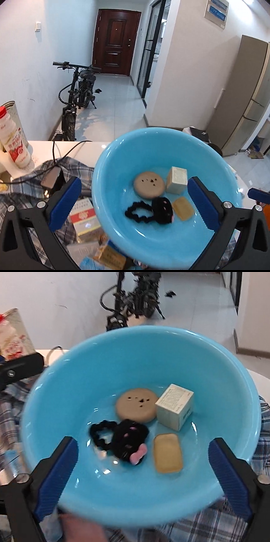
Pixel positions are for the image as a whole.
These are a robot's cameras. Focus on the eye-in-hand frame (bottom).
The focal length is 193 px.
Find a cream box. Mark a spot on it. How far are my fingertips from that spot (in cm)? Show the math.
Where the fingertips would meet: pixel (143, 440), depth ~ 12.9 cm
Cream box: pixel (175, 407), depth ~ 28.2 cm
Ahead = object depth - fingertip depth = 28.2 - 12.9 = 15.3 cm
Right of the fingertips ~ 4.9 cm
Down from the fingertips ~ -0.8 cm
Total distance = sqrt(ahead**2 + right**2 + down**2) = sqrt(15.3**2 + 4.9**2 + (-0.8)**2) = 16.1 cm
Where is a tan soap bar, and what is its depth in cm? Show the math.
Location: (167, 453)
Edge pixels: (153, 455), (182, 452)
Apparent size = sqrt((182 - 153)**2 + (455 - 452)**2) = 29 px
Actual size ~ 4.3 cm
Depth = focal length * actual size / apparent size = 193 * 4.3 / 29 = 28.6 cm
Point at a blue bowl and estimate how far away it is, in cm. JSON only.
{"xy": [236, 378], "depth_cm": 22.6}
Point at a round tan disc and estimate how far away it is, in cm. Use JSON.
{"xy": [137, 405], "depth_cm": 33.9}
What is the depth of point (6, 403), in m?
0.360
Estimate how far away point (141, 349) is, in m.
0.337
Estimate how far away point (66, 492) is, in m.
0.148
